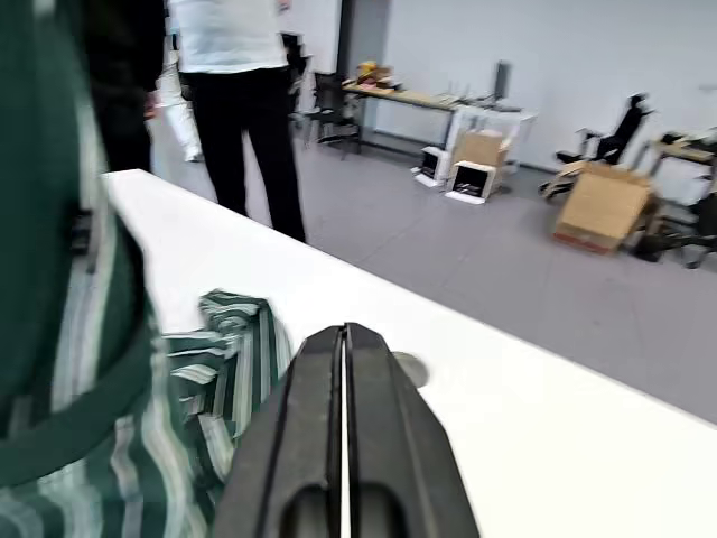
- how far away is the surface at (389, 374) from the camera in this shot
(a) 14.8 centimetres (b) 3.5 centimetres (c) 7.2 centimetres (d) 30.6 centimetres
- (c) 7.2 centimetres
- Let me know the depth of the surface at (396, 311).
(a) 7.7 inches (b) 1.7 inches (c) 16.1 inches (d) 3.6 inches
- (c) 16.1 inches
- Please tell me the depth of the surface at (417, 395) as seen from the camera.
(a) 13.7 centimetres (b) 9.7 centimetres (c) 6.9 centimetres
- (c) 6.9 centimetres
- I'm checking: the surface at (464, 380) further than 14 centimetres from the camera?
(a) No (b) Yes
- (b) Yes
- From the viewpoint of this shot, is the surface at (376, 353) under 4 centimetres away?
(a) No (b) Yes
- (a) No
